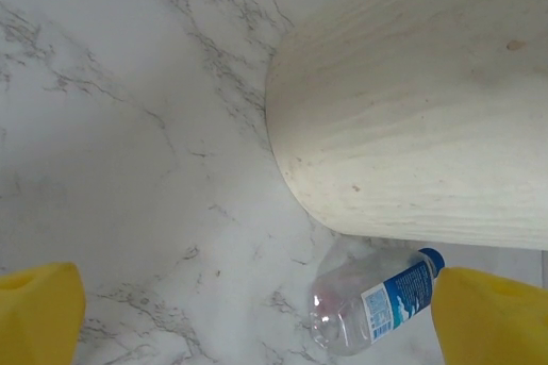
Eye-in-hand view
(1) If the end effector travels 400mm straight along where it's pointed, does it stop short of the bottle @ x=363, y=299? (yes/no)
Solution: No
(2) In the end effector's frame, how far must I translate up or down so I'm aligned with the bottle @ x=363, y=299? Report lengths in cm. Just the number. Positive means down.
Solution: 18.2
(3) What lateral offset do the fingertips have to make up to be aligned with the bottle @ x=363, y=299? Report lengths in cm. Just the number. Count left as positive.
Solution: -8.1
